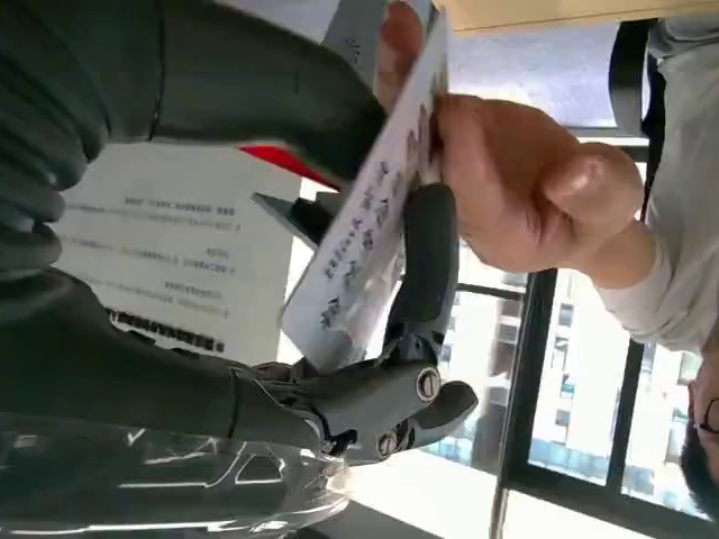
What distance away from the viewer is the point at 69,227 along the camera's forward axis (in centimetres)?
422.3

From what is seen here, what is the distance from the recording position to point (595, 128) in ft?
9.982

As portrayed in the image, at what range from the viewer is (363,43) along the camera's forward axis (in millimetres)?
1225

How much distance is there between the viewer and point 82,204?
13.665 feet
